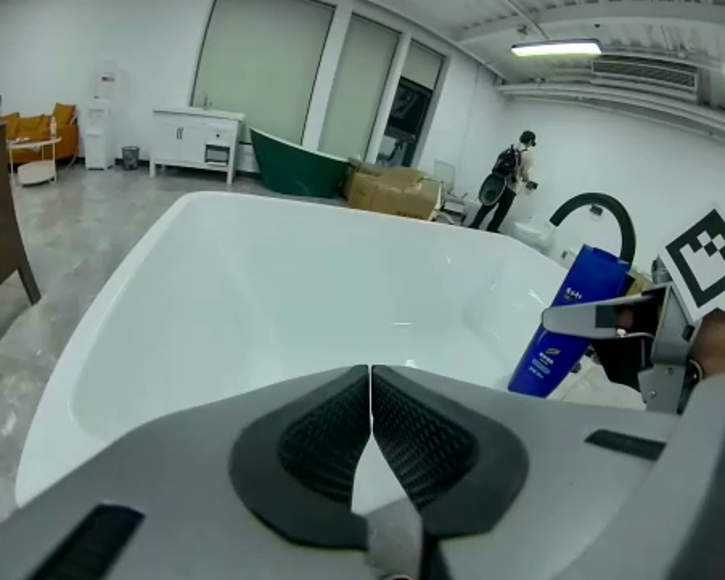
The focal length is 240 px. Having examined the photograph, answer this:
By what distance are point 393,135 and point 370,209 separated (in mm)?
1955

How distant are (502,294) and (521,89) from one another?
3.772 meters

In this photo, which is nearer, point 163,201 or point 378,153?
point 163,201

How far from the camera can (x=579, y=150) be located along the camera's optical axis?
2265 mm

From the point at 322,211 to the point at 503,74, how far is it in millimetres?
4378

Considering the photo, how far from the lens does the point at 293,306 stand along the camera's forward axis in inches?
31.63

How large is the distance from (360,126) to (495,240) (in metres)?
2.874

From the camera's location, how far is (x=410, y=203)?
7.366 feet

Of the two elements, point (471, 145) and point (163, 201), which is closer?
point (163, 201)

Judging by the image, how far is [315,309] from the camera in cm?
84.2

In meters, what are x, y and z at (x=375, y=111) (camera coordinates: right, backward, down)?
(0.175, -2.857, -2.505)

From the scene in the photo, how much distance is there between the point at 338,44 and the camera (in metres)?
2.114

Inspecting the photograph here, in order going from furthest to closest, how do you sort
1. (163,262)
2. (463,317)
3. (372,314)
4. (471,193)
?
(471,193) → (463,317) → (372,314) → (163,262)

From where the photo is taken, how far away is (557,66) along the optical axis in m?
1.904

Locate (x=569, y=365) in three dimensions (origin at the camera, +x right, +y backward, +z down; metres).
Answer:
(0.205, -0.197, 0.082)

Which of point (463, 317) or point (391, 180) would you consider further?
point (391, 180)

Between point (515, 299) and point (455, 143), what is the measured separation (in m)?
3.451

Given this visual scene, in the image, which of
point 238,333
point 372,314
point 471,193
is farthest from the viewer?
point 471,193

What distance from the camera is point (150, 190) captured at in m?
1.714

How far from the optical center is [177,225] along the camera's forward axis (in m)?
0.411

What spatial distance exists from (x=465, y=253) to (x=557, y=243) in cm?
294.5

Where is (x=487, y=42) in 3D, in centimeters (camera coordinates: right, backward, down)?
(174.7, -206.9, -333.8)

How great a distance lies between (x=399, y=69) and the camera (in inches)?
98.42
